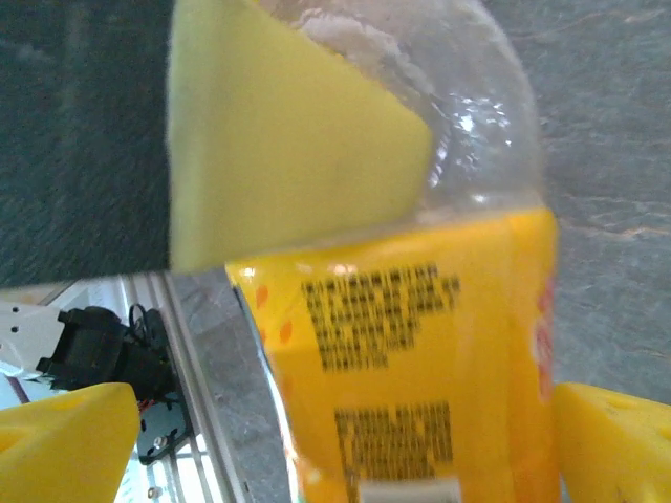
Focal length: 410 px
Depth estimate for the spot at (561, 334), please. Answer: 13.4 inches
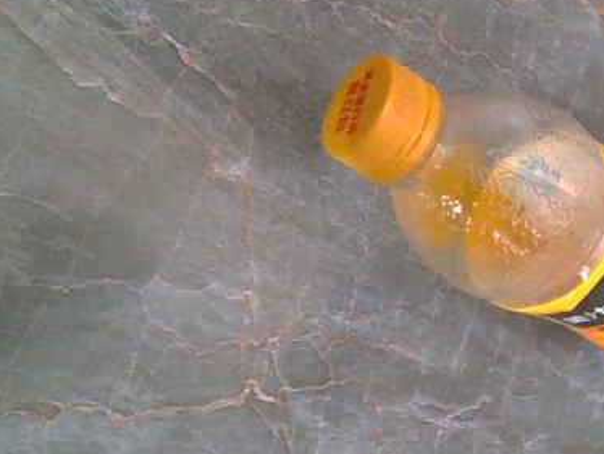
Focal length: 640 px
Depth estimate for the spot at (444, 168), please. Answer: 6.5 inches
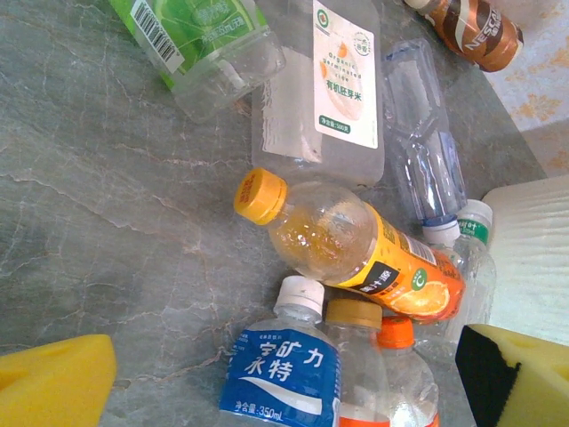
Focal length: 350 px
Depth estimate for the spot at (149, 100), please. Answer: 8.0 inches
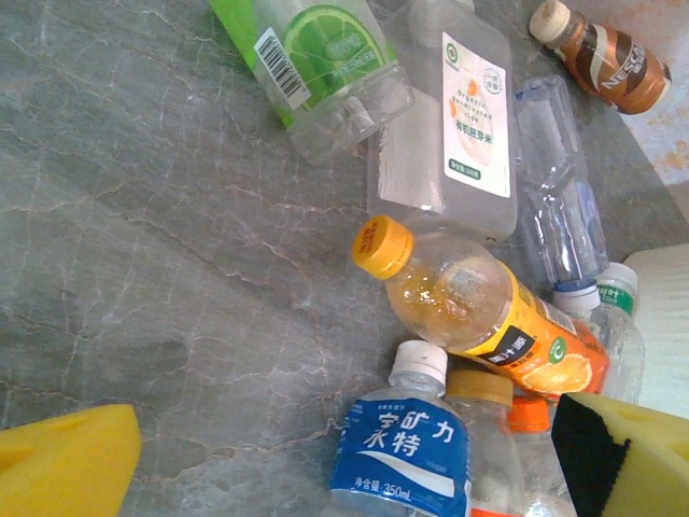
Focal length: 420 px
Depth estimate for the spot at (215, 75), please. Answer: 8.4 inches
